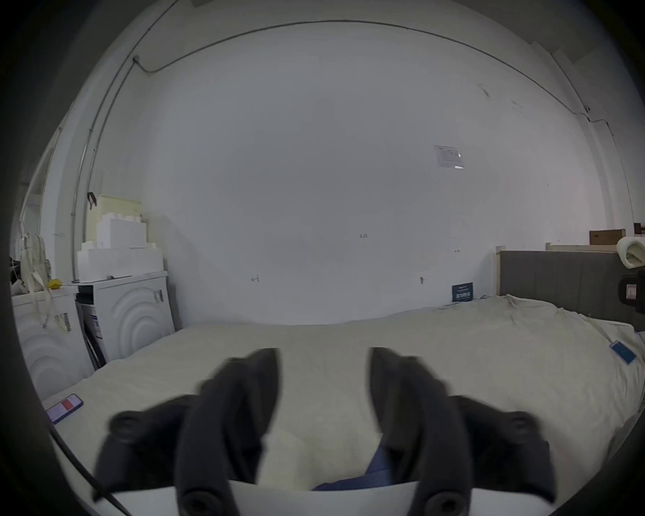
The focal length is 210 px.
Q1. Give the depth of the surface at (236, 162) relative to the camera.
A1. 1.142 m

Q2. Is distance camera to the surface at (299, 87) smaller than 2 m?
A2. Yes

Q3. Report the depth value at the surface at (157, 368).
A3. 0.507 m

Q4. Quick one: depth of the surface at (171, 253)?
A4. 1.169 m

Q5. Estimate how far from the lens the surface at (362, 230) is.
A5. 1.132 m

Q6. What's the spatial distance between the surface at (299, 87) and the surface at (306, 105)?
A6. 0.196 m

